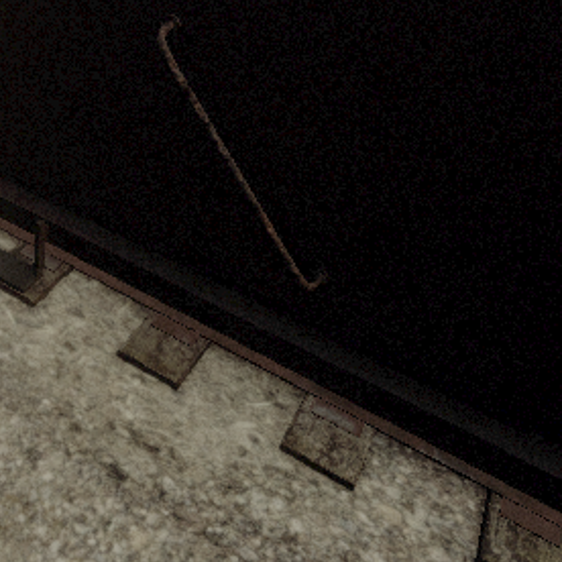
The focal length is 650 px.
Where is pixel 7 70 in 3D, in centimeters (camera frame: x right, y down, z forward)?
(-113, -87, 245)

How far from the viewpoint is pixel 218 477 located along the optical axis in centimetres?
358

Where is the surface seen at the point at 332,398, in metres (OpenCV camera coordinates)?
(0.25, 0.63, 4.02)

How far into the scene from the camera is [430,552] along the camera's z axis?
11.9ft

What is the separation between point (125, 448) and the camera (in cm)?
358

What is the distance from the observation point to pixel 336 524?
3.59 metres

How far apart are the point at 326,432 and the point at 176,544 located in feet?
3.29

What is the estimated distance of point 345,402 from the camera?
4.02m

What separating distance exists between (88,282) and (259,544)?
1848 mm

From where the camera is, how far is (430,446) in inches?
156

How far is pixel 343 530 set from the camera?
141 inches

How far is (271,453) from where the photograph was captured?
374 cm

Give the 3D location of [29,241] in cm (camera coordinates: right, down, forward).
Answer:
(-172, -27, 423)

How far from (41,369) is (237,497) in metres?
1.28

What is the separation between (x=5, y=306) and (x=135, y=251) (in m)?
1.62

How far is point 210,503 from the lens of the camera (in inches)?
139
